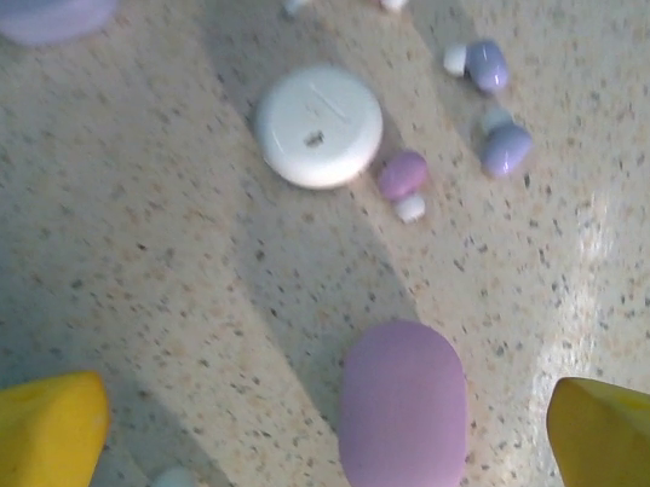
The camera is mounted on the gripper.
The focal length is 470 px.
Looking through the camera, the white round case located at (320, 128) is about 173 mm away.
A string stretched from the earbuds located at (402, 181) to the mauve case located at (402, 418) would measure 84 mm.
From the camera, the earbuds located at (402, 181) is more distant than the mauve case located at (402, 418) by 29 mm.
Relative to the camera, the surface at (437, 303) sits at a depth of 181 mm.
